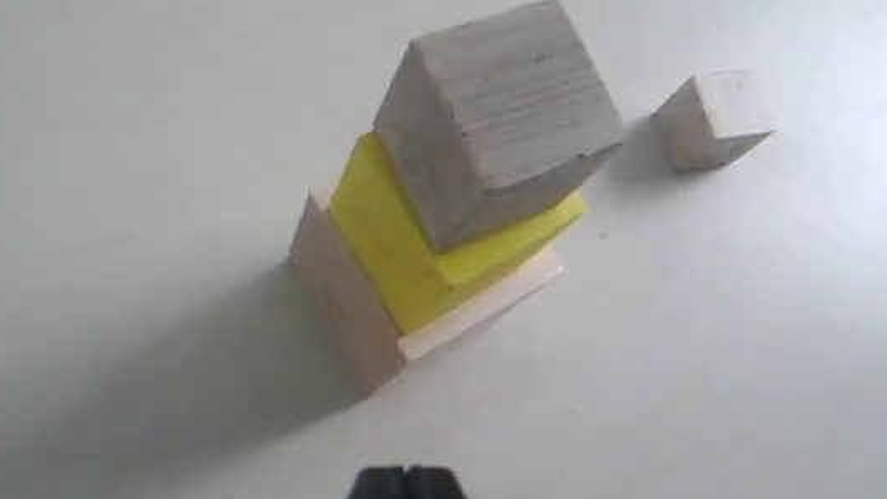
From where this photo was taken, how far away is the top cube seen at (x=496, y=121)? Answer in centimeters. 22.8
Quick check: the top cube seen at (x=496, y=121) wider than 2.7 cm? yep
